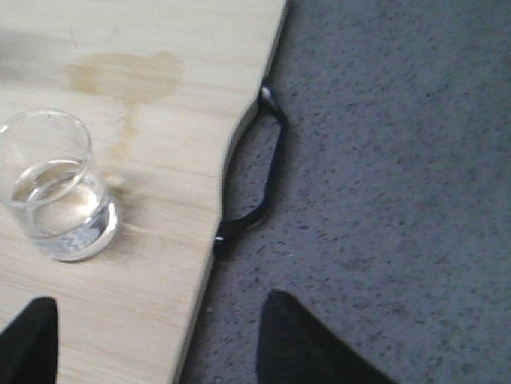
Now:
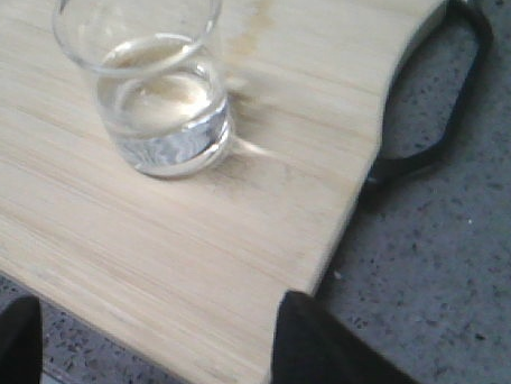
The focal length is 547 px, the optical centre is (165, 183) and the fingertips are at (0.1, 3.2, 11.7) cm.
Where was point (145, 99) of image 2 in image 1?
[50, 206]
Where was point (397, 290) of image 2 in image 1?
[249, 312]
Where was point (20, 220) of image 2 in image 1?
out of view
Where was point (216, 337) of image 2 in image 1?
[128, 371]
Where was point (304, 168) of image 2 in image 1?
[172, 238]
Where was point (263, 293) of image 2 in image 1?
[157, 333]
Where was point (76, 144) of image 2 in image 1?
[4, 246]
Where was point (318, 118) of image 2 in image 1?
[178, 200]
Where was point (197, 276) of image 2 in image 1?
[109, 330]
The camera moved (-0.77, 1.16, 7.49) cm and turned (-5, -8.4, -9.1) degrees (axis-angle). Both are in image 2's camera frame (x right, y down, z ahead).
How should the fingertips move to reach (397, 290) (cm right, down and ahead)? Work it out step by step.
In image 1: (249, 312)
Lens distortion: small
Without the rotation = (249, 312) rotated by (5, 8.4, 9.1) degrees = (313, 284)
Disparity in x = 313 - 397 = -84 px
Pixels from centre = 313 - 165 = 148 px
Depth = (focal length * move right - pixels from centre * move ahead) / disparity = (547 * (-0.77) - 148 * 7.49) / (-84) = (-421.19 - 1108.52) / (-84) = -1529.71 / (-84) = 18.2 cm
Right of the camera = (x - centre x) * depth / focal length = (397 - 165) * 18.2 / 547 = 7.7 cm
Down from the camera = (y - centre y) * depth / focal length = (290 - 183) * 18.2 / 547 = 3.6 cm
Offset = (right, down, depth) - fingertips = (7.7, 3.6, 18.2) - (0.1, 3.2, 11.7) = (7.6, 0.4, 6.5) cm
Between the fingers? no
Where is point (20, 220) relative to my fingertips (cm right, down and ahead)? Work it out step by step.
In image 1: out of view, so can't triangulate
Estimated depth ≈ 19.6 cm
Right of the camera = (x - centre x) * depth / focal length = (20 - 165) * 19.6 / 547 = -5.2 cm
Down from the camera = (y - centre y) * depth / focal length = (220 - 183) * 19.6 / 547 = 1.3 cm
Offset = (right, down, depth) - fingertips = (-5.2, 1.3, 19.6) - (0.1, 3.2, 11.7) = (-5.3, -1.9, 7.9) cm
Between the fingers? no
